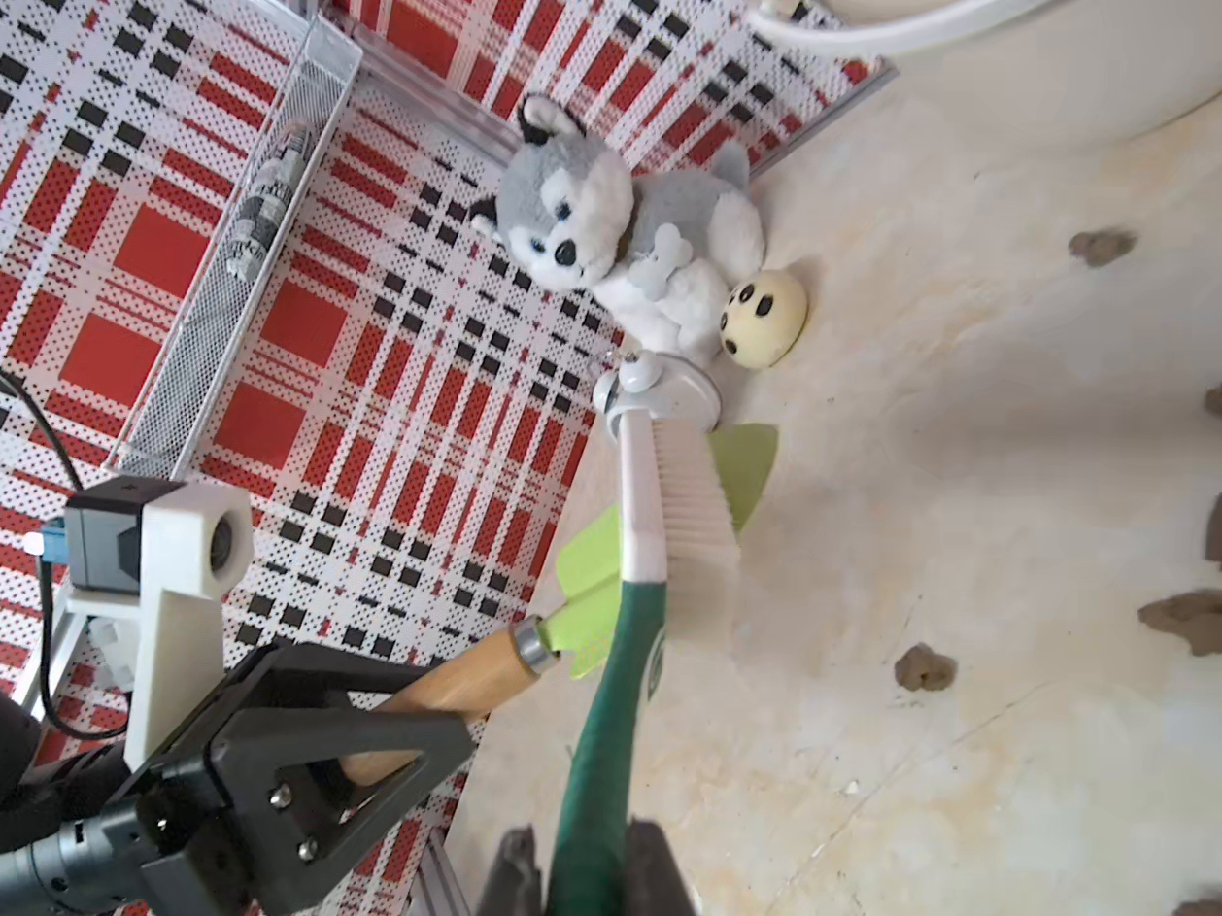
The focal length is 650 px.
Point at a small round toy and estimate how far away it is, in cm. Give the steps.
Pixel: (767, 306)
Opposite edges: (734, 289), (791, 346)
Apparent size = sqrt((791 - 734)^2 + (346 - 289)^2) = 81 px
True size ≈ 5.7 cm
Distance from the camera = focal length * true size / apparent size = 650 * 5.7 / 81 = 45.7 cm
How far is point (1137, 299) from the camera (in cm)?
27.0
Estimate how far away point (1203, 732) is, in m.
0.20
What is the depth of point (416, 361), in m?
0.76
